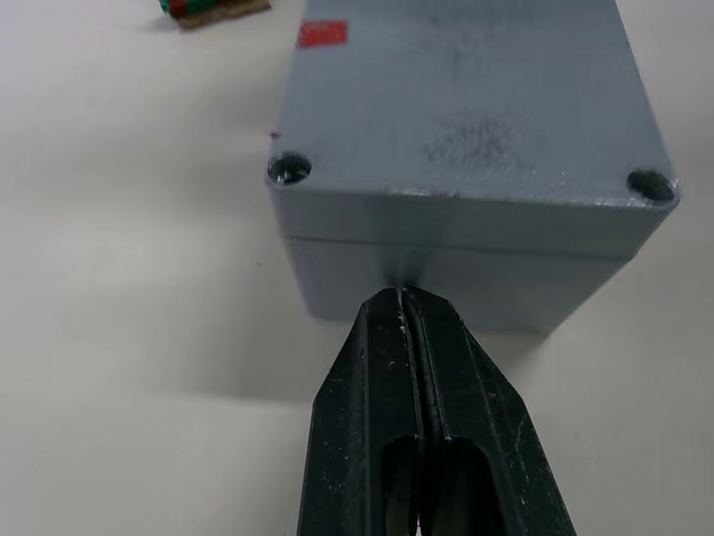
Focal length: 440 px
Where along the depth axis is the spot at (x=566, y=273), counting from the camera?
It's about 9.0 cm away.
From where this photo was taken, how far away is the spot at (x=423, y=182)?
About 7.4 cm.
Is the spot at (x=306, y=37) further back in the scene than the spot at (x=546, y=190)? (Y/N)
Y
